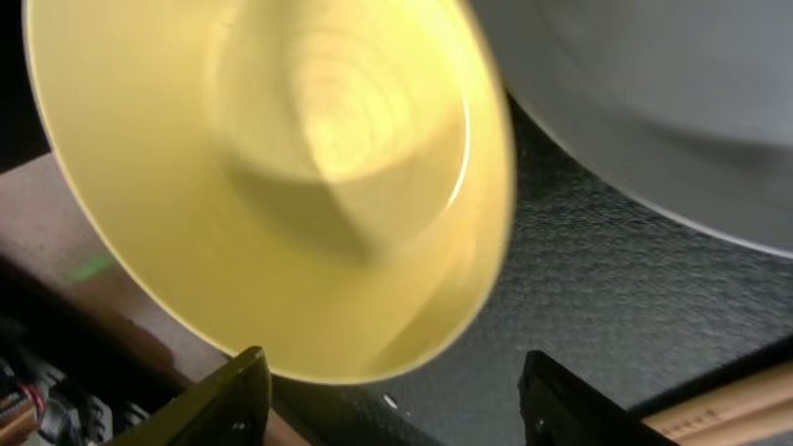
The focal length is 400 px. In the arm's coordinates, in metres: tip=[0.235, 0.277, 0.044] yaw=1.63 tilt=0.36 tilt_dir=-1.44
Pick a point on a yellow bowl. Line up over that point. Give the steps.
Yellow bowl: pixel (279, 129)
Going straight down, the gripper lands at: (401, 350)
Offset right in the image ≈ -0.059 m
Offset up in the image ≈ 0.042 m
Image right, in the arm's axes = (cos(yaw), sin(yaw)) = (cos(1.63), sin(1.63)) = (-0.059, 0.998)
Image up, in the arm's axes = (-sin(yaw), cos(yaw)) = (-0.998, -0.059)
Move = offset right * image right + offset up * image up = -0.059 * (-0.059, 0.998) + 0.042 * (-0.998, -0.059) = (-0.038, -0.061) m
Target = tip + move = (0.235, 0.277) + (-0.038, -0.061) = (0.197, 0.216) m
Distance to move = sqrt((-0.038)^2 + (-0.061)^2) = 0.072 m
Lined up before moving (within 0.02 m)? 0.072 >= 0.02, so no
